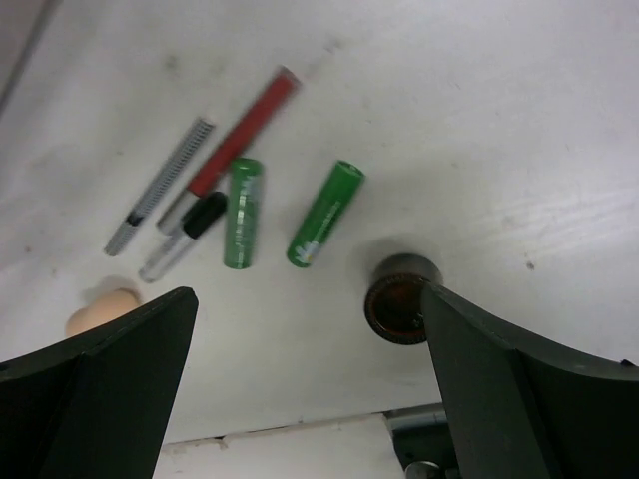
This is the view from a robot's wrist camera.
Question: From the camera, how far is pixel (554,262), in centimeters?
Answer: 22.2cm

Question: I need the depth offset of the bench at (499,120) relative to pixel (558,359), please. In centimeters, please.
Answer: 12.8cm

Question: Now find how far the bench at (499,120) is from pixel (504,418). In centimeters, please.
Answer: 16.6cm

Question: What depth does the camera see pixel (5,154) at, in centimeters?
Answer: 28.2cm

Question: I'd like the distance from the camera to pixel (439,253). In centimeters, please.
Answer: 23.5cm

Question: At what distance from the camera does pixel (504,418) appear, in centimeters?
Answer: 8.2cm

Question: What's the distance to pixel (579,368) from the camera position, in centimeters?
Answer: 6.8cm

